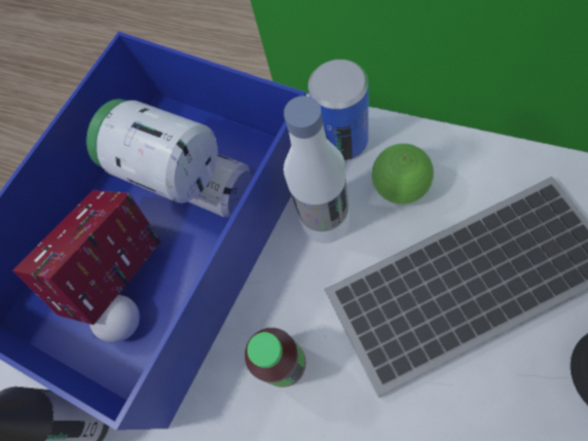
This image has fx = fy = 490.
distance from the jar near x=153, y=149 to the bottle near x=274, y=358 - 23.5 cm
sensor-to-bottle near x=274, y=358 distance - 44.3 cm
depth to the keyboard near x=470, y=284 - 53.6 cm
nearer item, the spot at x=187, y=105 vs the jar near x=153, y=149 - The jar near x=153, y=149
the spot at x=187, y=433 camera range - 53.4 cm
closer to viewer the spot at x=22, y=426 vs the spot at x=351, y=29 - The spot at x=22, y=426
